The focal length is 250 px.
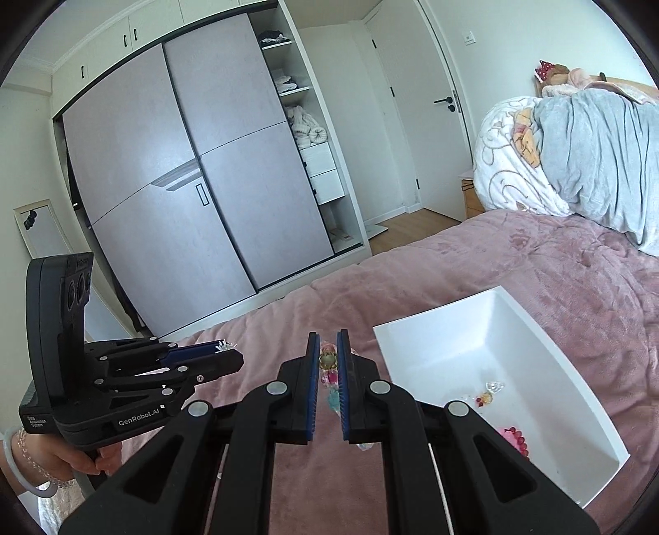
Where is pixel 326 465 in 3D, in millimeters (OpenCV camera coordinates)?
(-3, 230, 239)

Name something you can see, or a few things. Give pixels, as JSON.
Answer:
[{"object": "pink bead bracelet", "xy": [513, 438]}, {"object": "small clear charm", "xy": [491, 388]}]

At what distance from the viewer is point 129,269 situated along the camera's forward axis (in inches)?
52.25

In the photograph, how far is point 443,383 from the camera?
0.29m

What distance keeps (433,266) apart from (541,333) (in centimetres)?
29.0

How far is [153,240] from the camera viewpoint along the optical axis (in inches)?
52.33

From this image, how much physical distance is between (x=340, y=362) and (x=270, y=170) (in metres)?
1.55

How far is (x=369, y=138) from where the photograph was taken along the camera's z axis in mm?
2079

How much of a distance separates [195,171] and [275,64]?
1.10 m

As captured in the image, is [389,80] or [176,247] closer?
[176,247]

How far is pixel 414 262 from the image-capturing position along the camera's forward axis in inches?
19.83

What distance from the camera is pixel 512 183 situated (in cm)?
56.7

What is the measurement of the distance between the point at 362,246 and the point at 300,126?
976 millimetres

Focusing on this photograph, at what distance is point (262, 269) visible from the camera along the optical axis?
1670 millimetres

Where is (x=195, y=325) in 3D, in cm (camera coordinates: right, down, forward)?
(-96.6, 37.7, 162.6)

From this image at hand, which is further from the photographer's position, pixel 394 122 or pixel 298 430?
pixel 394 122

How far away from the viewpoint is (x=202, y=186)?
1.32 m

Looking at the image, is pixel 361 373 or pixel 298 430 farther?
pixel 361 373
